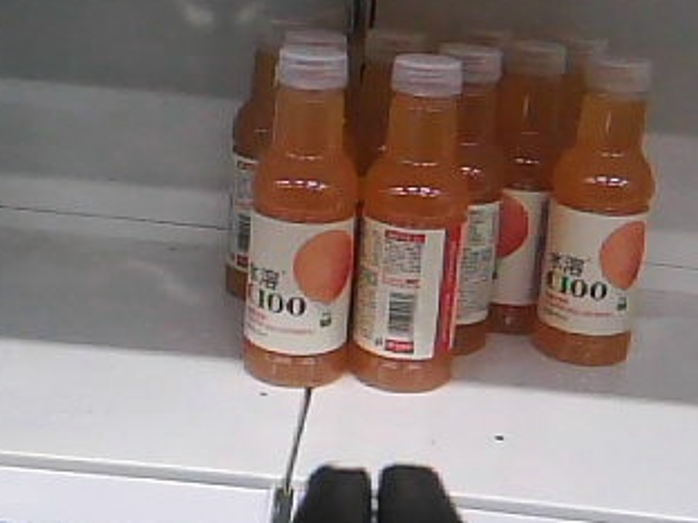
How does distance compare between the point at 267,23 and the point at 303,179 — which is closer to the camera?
the point at 303,179

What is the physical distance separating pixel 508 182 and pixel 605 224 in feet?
0.238

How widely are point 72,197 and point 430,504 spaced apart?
819 millimetres

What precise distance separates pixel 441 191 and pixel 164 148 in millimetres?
314

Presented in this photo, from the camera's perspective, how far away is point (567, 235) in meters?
0.707

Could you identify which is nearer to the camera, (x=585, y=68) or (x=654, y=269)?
(x=585, y=68)

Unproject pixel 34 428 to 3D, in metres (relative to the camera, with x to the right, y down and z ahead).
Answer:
(-0.169, 0.090, 0.599)

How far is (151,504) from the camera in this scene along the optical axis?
56.7cm

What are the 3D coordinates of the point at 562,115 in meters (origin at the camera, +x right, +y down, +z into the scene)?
(0.140, -0.097, 0.728)

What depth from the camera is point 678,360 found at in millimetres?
744

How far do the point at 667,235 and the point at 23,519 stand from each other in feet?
1.749

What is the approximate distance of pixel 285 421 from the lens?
627mm

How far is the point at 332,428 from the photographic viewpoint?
622mm

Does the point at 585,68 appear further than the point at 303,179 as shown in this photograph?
Yes

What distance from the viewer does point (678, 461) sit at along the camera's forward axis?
614mm

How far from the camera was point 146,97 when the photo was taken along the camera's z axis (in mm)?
861

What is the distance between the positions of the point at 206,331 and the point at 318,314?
0.364 ft

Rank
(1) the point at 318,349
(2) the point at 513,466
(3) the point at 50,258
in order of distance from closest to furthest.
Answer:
(2) the point at 513,466, (1) the point at 318,349, (3) the point at 50,258

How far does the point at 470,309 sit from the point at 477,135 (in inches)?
4.58

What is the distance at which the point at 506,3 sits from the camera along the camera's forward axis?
0.823m

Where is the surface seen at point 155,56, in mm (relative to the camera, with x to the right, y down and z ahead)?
(-148, -156, 850)

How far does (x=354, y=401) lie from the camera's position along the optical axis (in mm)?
655

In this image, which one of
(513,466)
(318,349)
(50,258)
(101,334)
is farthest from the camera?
(50,258)
